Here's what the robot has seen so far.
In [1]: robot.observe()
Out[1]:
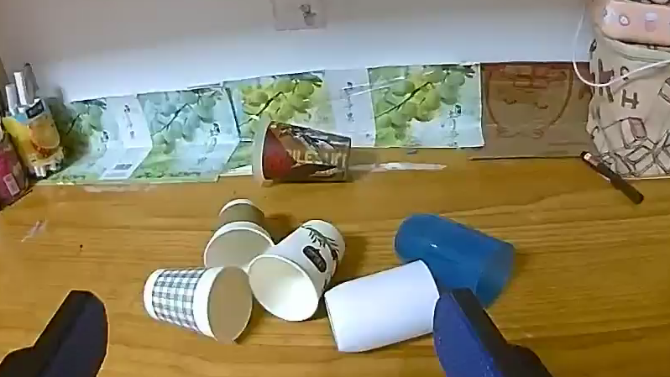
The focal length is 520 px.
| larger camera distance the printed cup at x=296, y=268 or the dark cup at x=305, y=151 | The dark cup |
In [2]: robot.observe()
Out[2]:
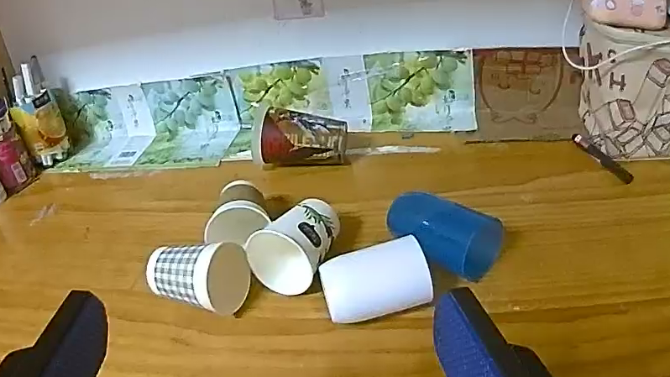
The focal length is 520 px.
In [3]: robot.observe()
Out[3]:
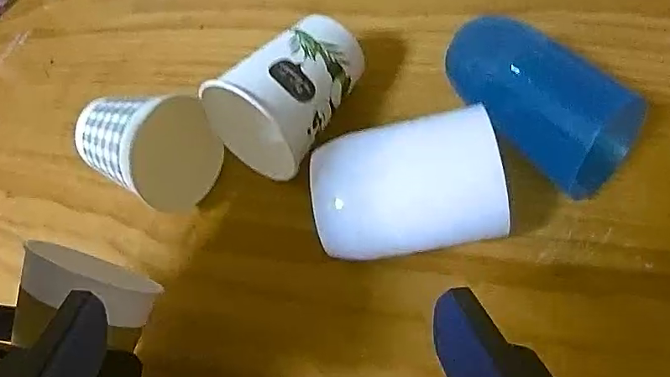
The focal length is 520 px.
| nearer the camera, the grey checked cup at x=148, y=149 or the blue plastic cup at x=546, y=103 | The blue plastic cup |
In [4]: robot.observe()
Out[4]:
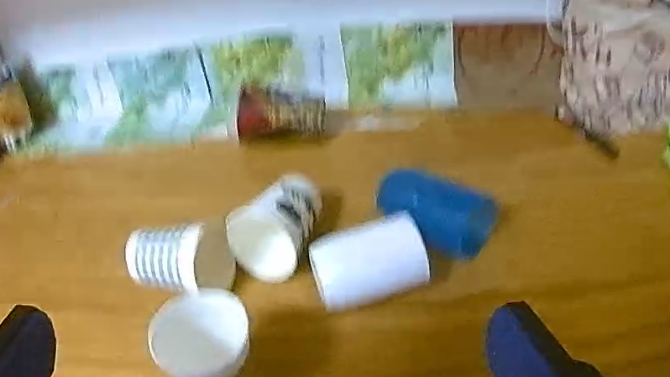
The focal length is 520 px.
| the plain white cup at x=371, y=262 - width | 65 mm |
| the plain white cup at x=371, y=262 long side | 94 mm |
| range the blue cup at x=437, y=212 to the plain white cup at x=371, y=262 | 76 mm |
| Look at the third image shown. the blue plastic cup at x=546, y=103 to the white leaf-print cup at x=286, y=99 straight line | 130 mm |
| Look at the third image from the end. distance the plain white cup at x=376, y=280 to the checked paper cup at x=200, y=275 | 154 mm |
